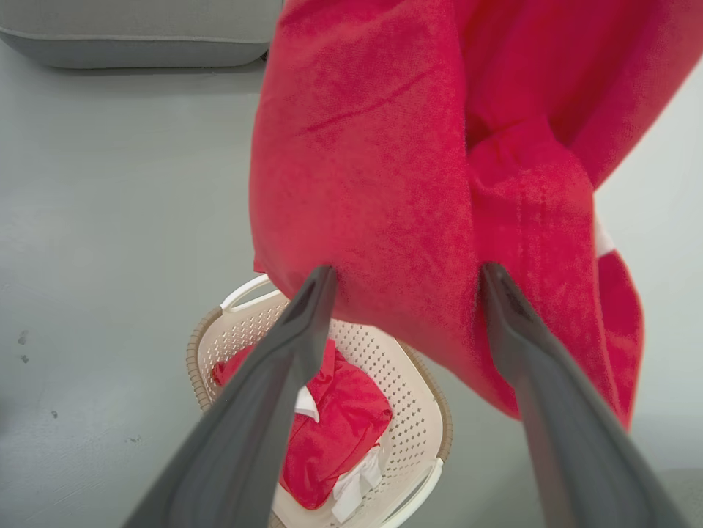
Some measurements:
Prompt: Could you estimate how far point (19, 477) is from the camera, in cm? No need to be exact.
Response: Around 36 cm.

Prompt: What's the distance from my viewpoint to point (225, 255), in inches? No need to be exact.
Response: Looks like 20 in.

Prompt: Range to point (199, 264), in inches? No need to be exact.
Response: Around 20 in.

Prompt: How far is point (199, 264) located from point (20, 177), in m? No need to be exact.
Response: The distance is about 0.24 m.

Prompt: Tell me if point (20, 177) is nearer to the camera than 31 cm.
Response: nope

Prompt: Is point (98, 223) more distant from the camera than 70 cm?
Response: nope

